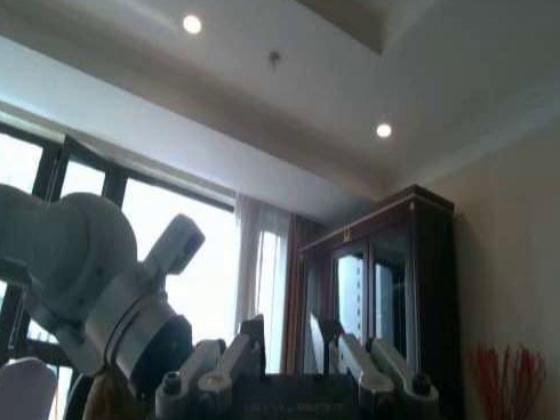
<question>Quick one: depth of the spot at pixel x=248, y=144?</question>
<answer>Approximately 2.975 meters</answer>
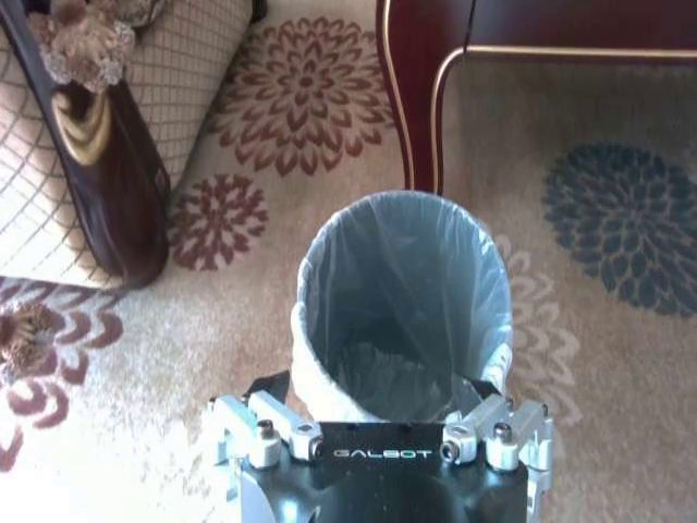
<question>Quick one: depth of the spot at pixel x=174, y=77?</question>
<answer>Approximately 0.785 meters</answer>
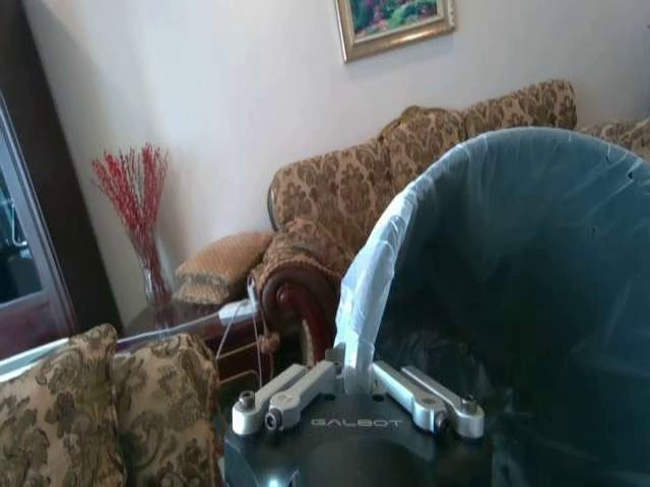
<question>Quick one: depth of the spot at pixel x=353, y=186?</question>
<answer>Approximately 2.007 meters</answer>
